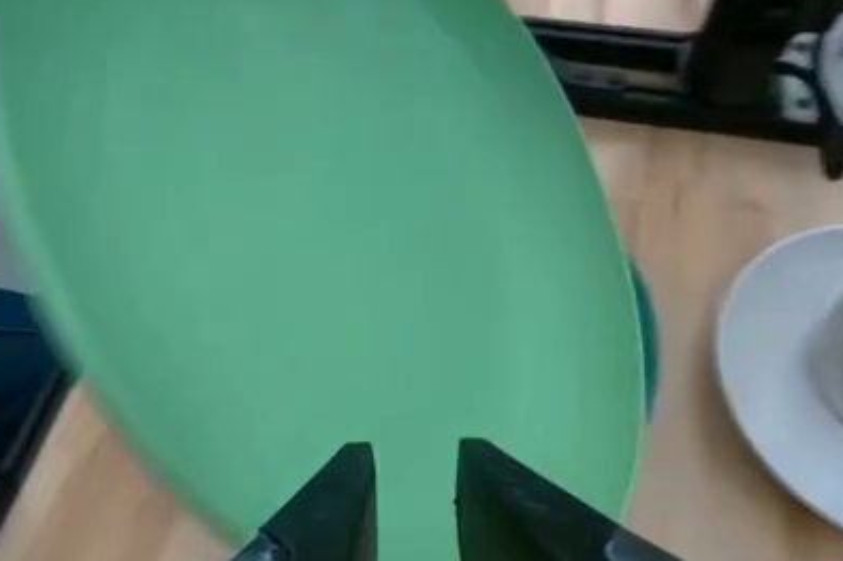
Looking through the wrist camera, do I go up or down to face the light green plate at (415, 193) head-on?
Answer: up
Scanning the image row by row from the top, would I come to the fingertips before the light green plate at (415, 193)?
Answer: no
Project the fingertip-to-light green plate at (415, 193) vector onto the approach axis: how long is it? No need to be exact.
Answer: roughly 16 cm
